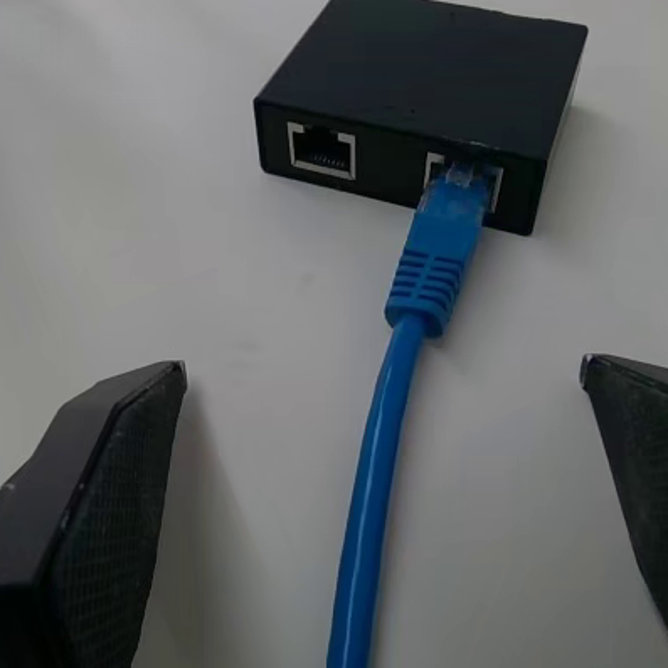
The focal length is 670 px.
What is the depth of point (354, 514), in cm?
9.3
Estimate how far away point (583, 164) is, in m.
0.14
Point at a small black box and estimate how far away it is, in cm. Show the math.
Location: (350, 118)
Edge pixels: (281, 63), (557, 131)
Size in pixels = sqrt((557 - 281)^2 + (131 - 63)^2) = 284 px
Real size ≈ 5.8 cm
Depth = focal length * real size / size in pixels = 670 * 5.8 / 284 = 13.7 cm
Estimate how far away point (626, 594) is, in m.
0.09
